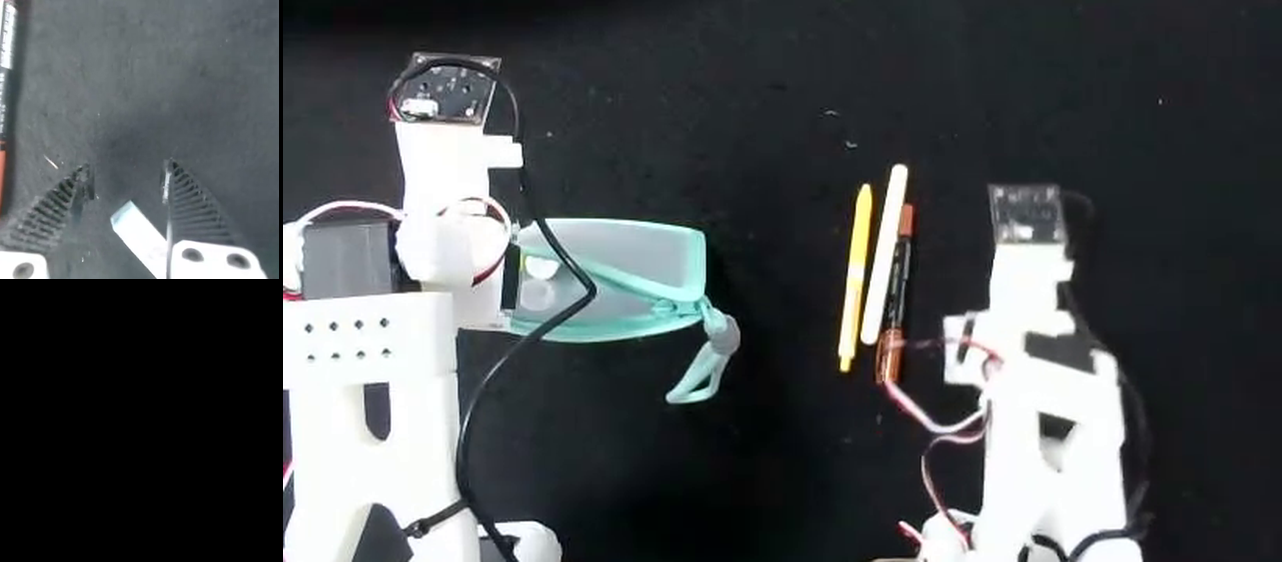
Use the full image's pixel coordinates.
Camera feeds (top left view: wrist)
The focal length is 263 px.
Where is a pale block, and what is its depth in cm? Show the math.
Pixel: (133, 230)
Opposite edges: (132, 252), (157, 230)
Apparent size = sqrt((157 - 132)^2 + (252 - 230)^2) = 33 px
Actual size: about 1.8 cm
Depth = focal length * actual size / apparent size = 263 * 1.8 / 33 = 14.3 cm
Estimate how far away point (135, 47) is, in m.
0.140
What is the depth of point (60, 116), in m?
0.140
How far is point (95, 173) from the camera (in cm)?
14.4
